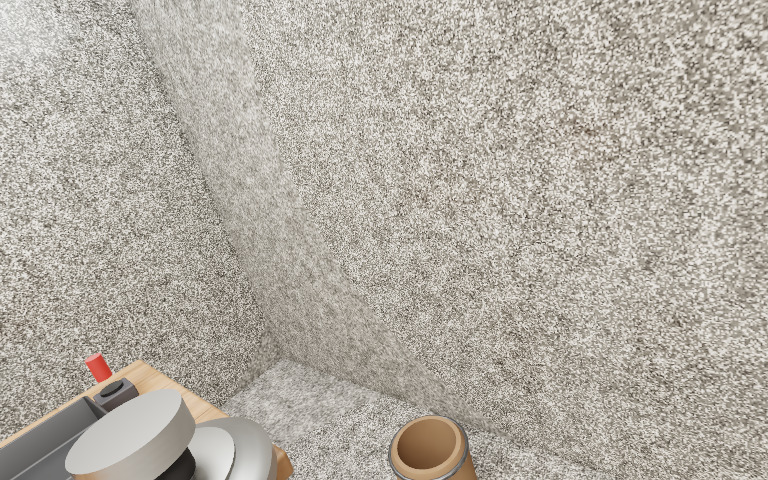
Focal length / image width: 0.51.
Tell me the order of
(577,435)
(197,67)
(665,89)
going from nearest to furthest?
(665,89) → (577,435) → (197,67)

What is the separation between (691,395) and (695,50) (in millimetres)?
859

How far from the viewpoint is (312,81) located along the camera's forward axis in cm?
143.4

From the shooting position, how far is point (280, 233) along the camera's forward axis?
79.09 inches

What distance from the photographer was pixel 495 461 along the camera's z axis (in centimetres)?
152.0

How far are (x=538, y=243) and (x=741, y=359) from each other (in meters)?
0.529

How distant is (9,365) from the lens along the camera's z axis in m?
1.670

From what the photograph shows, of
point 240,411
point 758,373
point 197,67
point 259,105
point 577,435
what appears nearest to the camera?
point 758,373

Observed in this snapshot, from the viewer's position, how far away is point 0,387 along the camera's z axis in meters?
1.650

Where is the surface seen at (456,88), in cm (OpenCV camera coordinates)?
(20.1, -42.1, 110.8)

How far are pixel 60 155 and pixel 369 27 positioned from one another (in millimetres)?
1548

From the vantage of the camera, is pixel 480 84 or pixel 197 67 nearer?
pixel 480 84

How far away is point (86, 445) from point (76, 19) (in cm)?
200.7

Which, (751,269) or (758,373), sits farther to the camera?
(758,373)

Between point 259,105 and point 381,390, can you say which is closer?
point 259,105

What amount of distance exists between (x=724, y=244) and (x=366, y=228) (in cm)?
108.5

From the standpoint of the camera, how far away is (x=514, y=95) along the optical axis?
1.019 m

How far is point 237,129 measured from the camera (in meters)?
1.857

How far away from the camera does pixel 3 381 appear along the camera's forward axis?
1.656 m

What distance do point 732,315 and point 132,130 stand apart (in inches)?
95.97

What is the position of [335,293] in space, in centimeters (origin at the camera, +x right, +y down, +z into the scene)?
(-23.4, 25.8, 192.7)

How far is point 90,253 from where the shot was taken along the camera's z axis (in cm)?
187.3

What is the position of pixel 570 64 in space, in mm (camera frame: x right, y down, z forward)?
(427, -402, 913)
